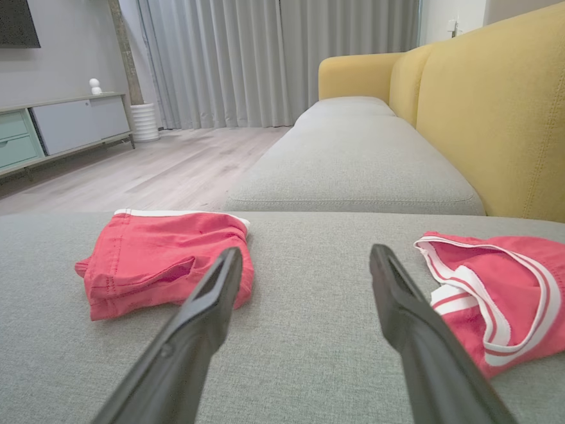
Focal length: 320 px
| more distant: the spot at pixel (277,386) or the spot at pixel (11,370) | The spot at pixel (11,370) |
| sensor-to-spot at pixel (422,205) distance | 60.2 centimeters |
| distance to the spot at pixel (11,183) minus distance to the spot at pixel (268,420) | 216.8 centimeters |
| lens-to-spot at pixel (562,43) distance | 46.7 centimeters |
